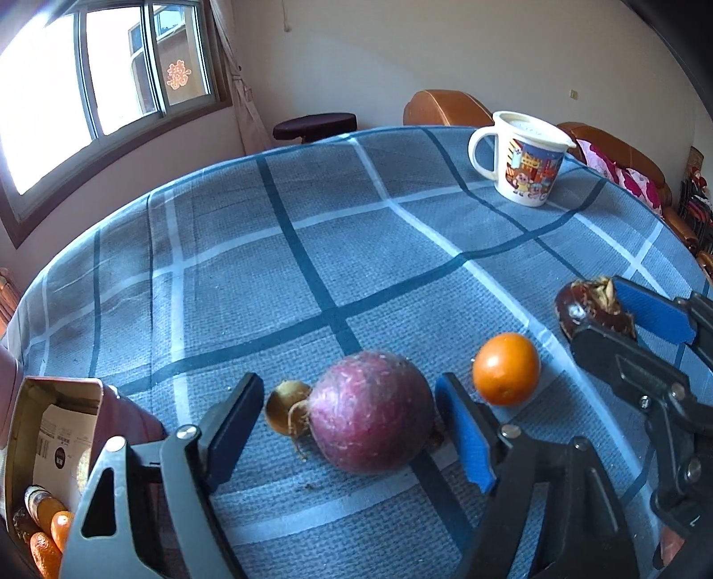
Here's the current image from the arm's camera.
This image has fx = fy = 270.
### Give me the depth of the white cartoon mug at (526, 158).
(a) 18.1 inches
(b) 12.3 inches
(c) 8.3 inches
c

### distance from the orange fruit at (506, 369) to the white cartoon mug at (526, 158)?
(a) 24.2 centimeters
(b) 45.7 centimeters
a

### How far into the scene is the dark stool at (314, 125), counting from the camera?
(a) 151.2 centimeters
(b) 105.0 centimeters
a

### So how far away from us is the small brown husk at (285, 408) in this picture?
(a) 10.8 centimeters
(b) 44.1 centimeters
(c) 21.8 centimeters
a

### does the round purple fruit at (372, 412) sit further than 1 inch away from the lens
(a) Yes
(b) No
a

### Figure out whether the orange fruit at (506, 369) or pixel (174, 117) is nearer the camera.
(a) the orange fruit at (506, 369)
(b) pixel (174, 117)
a

